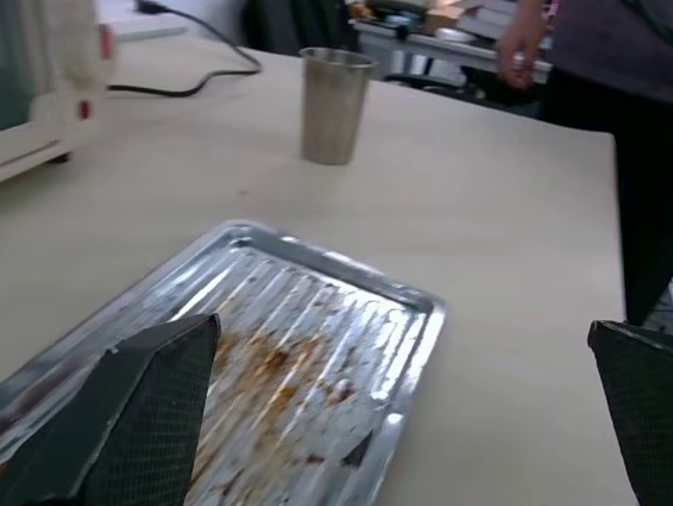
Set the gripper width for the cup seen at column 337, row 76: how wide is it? Something like 4.9 cm.
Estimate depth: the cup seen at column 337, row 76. That's 43.1 cm.
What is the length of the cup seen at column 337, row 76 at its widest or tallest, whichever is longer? Probably 9.8 cm.
